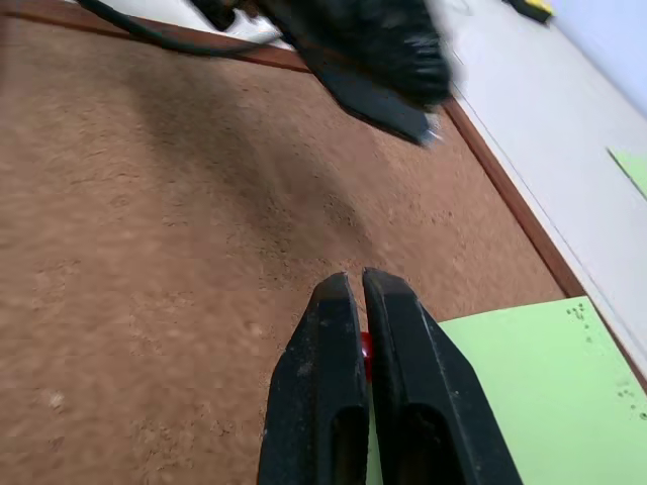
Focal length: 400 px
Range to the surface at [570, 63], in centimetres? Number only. 54.7
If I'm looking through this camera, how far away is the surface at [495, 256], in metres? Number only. 0.214
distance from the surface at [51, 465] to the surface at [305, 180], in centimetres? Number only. 13.6
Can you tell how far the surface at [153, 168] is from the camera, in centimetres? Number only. 15.3
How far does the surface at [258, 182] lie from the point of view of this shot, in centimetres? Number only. 17.3
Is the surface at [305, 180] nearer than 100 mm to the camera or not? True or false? false
